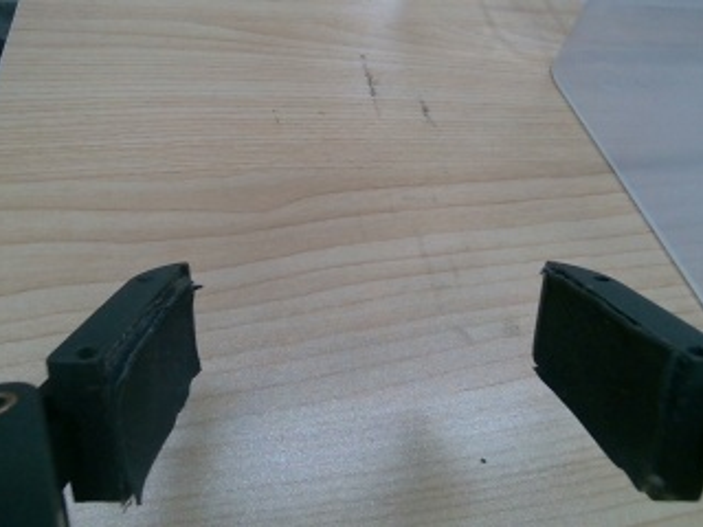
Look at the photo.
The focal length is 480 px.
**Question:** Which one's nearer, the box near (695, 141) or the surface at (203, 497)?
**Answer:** surface at (203, 497)

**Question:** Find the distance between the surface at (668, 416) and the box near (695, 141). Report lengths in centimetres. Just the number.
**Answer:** 20.1

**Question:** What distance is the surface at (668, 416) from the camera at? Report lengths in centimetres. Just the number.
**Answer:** 7.1

